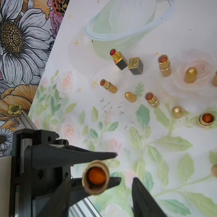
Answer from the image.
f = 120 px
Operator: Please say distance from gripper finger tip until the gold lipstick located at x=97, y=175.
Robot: 1.9 cm
